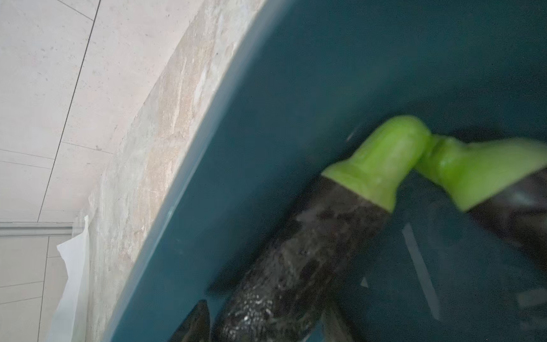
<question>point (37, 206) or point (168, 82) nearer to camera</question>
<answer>point (168, 82)</answer>
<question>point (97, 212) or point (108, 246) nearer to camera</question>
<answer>point (108, 246)</answer>
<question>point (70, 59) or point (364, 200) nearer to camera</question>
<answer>point (364, 200)</answer>
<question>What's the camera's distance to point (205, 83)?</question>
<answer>20.2 centimetres</answer>
